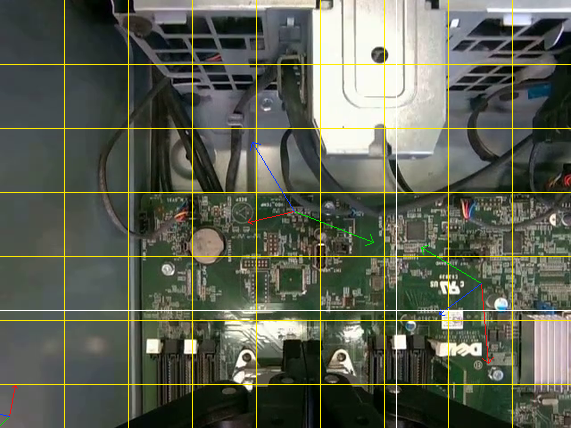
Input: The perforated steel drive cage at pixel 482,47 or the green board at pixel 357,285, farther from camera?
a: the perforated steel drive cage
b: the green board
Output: b
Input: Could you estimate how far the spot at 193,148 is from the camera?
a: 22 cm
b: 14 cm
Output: a
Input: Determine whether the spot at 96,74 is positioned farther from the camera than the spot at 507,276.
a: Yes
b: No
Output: b
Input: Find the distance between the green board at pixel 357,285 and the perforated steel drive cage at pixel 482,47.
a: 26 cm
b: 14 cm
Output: b
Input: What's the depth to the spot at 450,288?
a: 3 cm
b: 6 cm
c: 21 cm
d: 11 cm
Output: c
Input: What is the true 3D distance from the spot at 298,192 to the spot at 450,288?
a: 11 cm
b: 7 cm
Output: a
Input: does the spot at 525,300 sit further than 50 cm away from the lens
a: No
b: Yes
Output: a
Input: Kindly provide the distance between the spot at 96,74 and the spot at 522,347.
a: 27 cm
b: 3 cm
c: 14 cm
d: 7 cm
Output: a
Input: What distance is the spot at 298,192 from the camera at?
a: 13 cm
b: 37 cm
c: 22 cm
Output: c
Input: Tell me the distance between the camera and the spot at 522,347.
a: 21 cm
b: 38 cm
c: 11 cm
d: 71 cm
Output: a
